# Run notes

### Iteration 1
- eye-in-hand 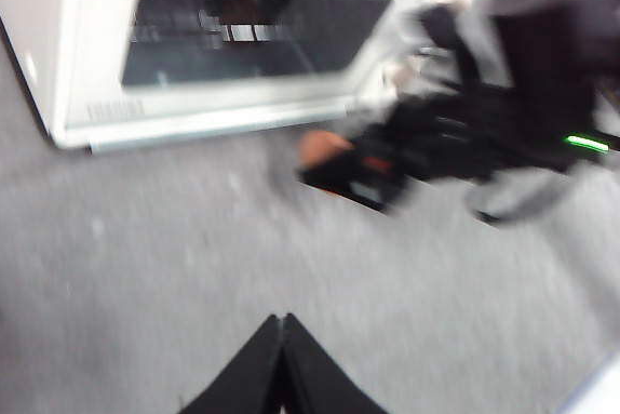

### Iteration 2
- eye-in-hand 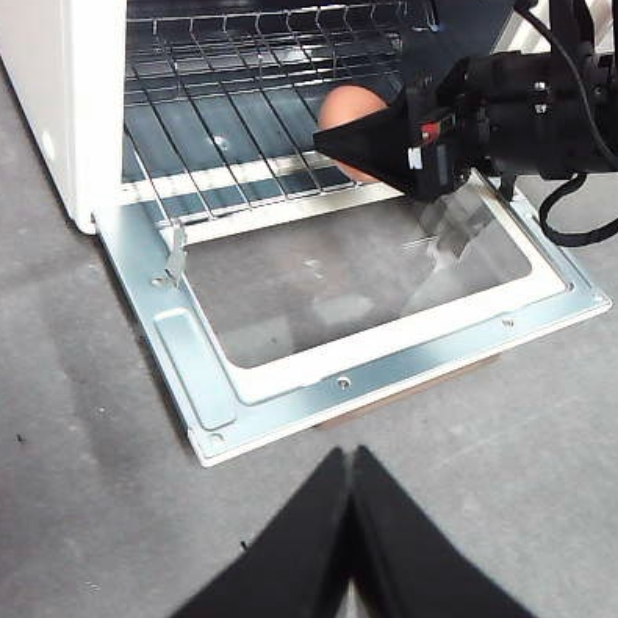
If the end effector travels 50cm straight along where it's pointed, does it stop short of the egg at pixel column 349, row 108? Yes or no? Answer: No.
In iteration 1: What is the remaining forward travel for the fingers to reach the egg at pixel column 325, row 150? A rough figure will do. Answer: 28cm.
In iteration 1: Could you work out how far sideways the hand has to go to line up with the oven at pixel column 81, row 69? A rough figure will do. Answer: 13cm to the left.
